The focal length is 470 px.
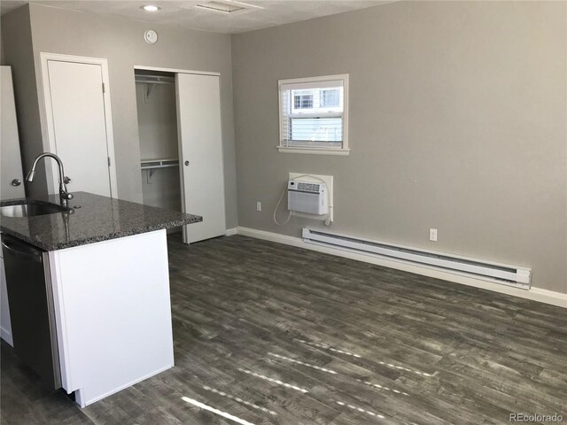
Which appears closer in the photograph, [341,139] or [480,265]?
[480,265]

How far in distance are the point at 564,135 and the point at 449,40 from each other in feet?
4.00

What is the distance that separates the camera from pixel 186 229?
5.55 metres

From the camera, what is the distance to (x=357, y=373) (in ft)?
9.00

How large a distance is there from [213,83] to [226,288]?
268cm

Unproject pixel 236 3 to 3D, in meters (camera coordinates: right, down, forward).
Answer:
(-0.43, -1.88, 4.24)

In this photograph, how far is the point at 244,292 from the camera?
13.4 ft

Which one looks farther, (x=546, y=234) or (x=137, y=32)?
(x=137, y=32)

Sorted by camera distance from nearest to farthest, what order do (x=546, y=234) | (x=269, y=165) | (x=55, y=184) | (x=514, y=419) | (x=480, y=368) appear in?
(x=514, y=419) < (x=480, y=368) < (x=546, y=234) < (x=55, y=184) < (x=269, y=165)

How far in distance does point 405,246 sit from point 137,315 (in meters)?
2.78

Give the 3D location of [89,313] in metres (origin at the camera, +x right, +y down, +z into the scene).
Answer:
(-0.99, 0.52, 2.41)

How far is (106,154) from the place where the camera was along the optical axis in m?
4.79

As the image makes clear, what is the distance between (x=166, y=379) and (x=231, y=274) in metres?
1.90

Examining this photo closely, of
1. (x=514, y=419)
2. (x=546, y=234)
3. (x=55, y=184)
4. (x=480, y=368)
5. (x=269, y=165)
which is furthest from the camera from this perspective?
(x=269, y=165)

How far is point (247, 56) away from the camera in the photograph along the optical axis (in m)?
5.62

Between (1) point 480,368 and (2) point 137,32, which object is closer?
(1) point 480,368

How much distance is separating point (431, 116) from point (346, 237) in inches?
59.8

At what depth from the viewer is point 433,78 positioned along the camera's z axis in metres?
4.12

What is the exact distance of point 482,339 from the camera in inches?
124

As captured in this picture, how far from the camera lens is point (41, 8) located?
4180mm

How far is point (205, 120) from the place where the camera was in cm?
562

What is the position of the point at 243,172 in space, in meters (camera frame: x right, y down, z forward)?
(-0.51, -0.51, 5.96)

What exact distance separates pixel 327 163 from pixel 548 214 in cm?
218
